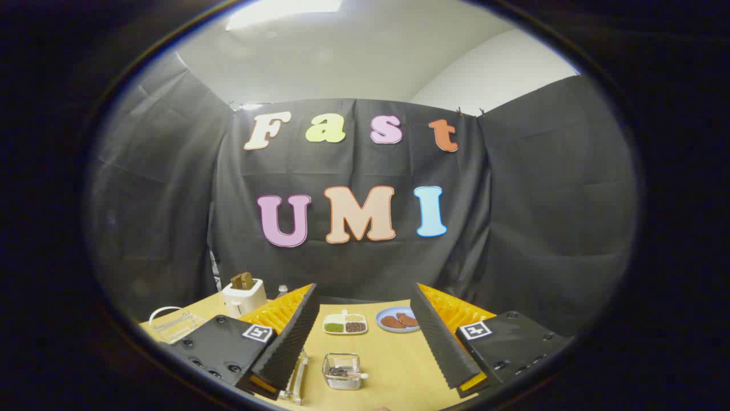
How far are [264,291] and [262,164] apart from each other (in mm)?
766

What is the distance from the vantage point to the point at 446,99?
1.447 meters

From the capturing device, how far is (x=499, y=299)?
727mm

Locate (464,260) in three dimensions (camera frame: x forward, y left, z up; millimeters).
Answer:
(891, -519, -293)

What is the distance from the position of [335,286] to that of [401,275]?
1.114 ft

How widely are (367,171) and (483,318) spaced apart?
37.47 inches

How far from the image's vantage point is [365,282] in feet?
2.878

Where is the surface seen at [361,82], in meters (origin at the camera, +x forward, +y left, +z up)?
(1.804, 0.088, 1.889)

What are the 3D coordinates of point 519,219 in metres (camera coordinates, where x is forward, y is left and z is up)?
(0.739, -0.787, -0.039)

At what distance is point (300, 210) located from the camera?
0.903 meters

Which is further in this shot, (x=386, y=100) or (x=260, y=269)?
(x=386, y=100)

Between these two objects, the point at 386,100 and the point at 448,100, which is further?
the point at 448,100

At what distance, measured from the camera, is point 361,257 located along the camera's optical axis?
0.892 m

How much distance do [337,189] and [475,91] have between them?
4.889ft

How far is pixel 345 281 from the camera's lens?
873mm

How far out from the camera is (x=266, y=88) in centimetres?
157.7

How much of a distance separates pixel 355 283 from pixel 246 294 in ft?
1.772

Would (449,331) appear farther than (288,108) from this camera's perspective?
No

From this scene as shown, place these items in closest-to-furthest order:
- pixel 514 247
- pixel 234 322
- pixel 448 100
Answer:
pixel 234 322 → pixel 514 247 → pixel 448 100

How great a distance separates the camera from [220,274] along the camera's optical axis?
79.3 cm

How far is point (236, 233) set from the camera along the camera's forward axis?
838 millimetres

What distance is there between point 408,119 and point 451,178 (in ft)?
1.720

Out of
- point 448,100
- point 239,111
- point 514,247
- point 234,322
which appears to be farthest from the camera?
point 448,100
